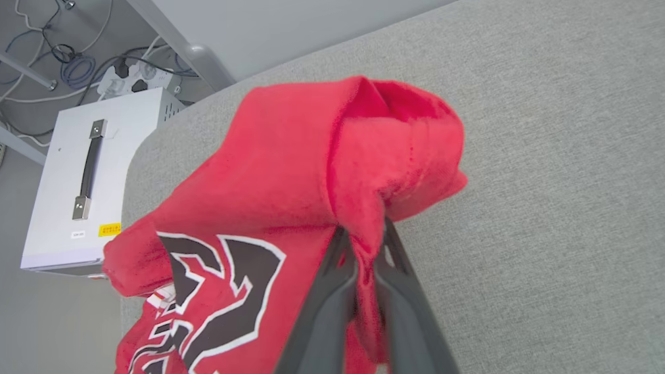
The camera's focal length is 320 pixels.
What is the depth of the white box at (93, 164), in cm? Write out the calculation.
Real span ≈ 36.3 cm
Edges: (40, 271), (130, 94)
Span in the image = √((130 - 40)² + (271 - 94)²) = 199 px
Distance from the camera = focal length × real span / span in the image = 320 × 36.3 / 199 = 58.4 cm
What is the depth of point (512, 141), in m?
0.238
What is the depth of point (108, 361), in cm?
66.3
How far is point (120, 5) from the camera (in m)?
1.029
